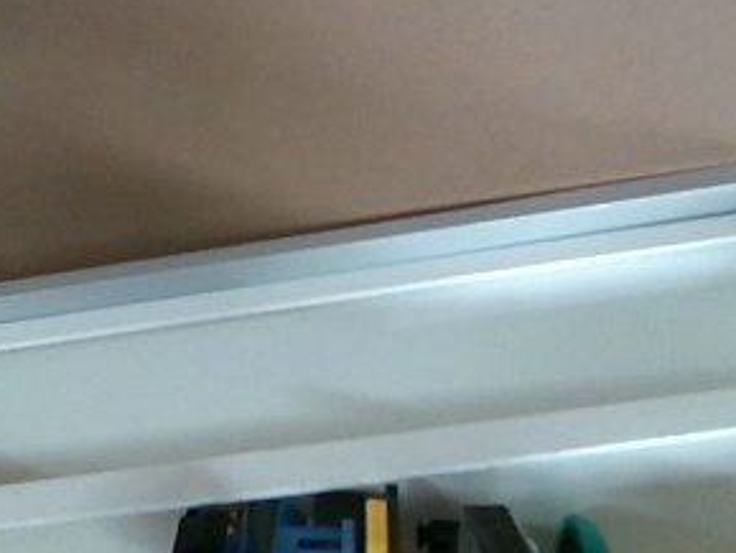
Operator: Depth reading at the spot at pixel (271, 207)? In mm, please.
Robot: It's roughly 257 mm from the lens.
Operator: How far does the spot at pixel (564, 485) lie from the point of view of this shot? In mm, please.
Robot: Depth: 182 mm.
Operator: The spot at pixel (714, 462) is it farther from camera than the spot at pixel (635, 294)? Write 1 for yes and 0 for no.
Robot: 0
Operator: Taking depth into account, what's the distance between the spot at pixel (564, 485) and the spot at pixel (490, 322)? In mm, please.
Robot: It comes to 68 mm.
